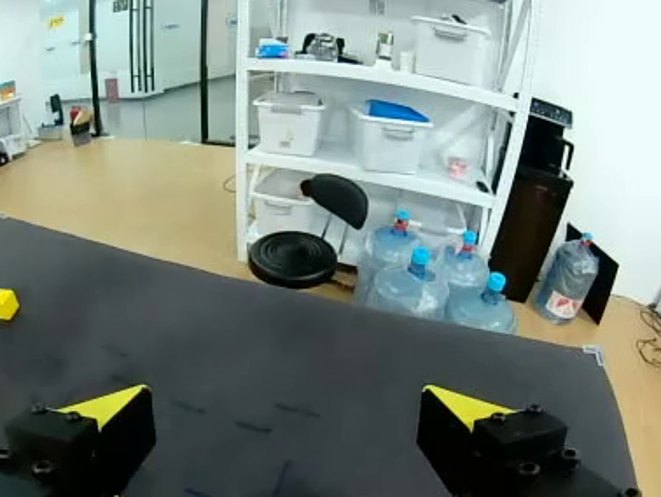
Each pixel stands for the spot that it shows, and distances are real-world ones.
Operator: dist point <361, 462> to point <303, 338>? A rough figure will do.
Robot: Around 17 cm
Operator: Need the farther of point <362, 471> and point <56, 144> from the camera.
Robot: Point <56, 144>
Operator: Does the camera see point <361, 462> from a shorter distance than point <198, 342>? Reply YES or NO.
Robot: YES
